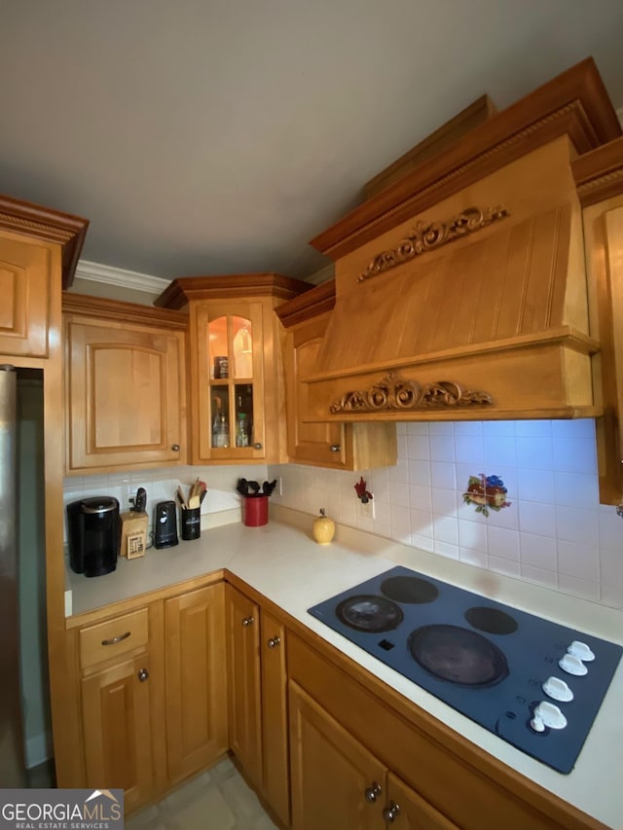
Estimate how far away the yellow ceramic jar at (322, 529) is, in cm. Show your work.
Endpoints: (323, 508), (323, 545)
Physical size ≈ 18.8 cm
Size in pixels = 545 - 508 = 37 px
Focal length ≈ 330 px
Depth = focal length * physical size / size in pixels = 330 * 18.8 / 37 = 167.7 cm
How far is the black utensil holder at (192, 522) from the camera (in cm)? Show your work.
Endpoints: (190, 508), (190, 541)
Physical size ≈ 17.8 cm
Size in pixels = 541 - 508 = 33 px
Depth = focal length * physical size / size in pixels = 330 * 17.8 / 33 = 178.0 cm
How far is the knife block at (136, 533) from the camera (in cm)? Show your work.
Endpoints: (134, 512), (133, 559)
Physical size ≈ 22.1 cm
Size in pixels = sqrt((134 - 133)^2 + (559 - 512)^2) = 47 px
Depth = focal length * physical size / size in pixels = 330 * 22.1 / 47 = 155.2 cm
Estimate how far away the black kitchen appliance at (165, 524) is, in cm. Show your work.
Endpoints: (165, 500), (165, 548)
Physical size ≈ 24.4 cm
Size in pixels = 548 - 500 = 48 px
Depth = focal length * physical size / size in pixels = 330 * 24.4 / 48 = 167.7 cm
